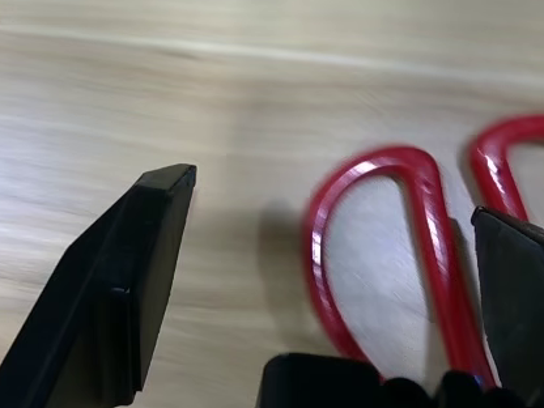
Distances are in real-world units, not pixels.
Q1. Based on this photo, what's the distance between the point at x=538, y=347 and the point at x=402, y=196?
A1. 6.2cm

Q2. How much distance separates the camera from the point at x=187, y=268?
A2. 15.0cm

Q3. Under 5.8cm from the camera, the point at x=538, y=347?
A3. No

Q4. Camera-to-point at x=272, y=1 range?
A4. 15.7cm

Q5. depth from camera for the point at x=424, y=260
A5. 13.8cm

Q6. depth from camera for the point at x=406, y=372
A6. 13.6cm

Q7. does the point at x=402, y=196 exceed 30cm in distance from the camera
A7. No

